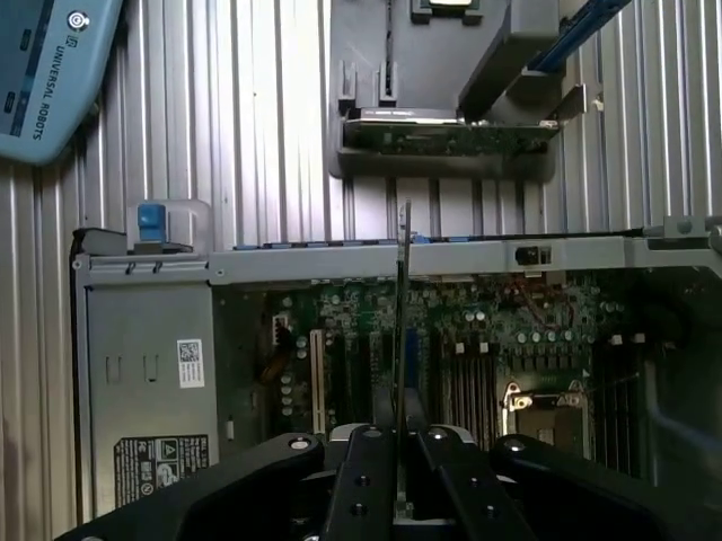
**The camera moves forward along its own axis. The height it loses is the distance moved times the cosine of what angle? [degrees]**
3

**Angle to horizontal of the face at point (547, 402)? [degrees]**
4

